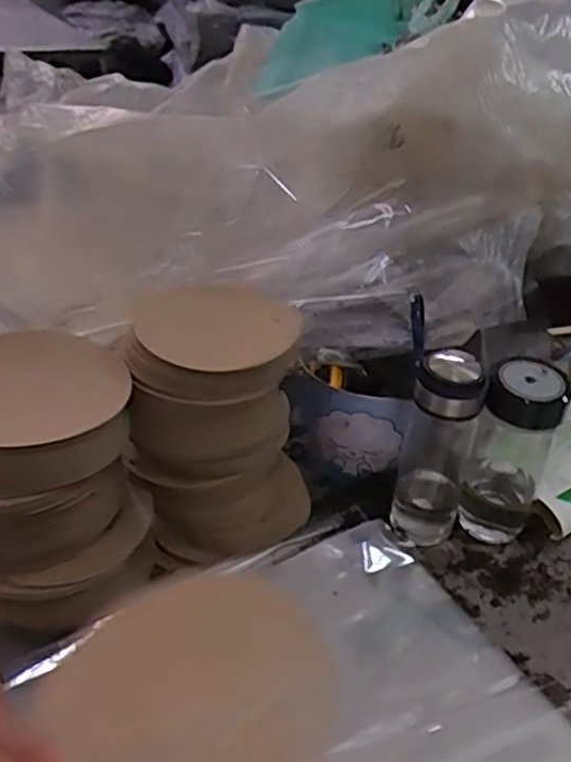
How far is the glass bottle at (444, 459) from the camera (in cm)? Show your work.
Opposite edges: (460, 349), (414, 546)
True span ≈ 19.6 cm
Apparent span = √((460 − 414)² + (546 − 349)²) = 202 px
Focal length ≈ 710 px
Distance from the camera = focal length × true span / apparent span = 710 × 19.6 / 202 = 68.9 cm
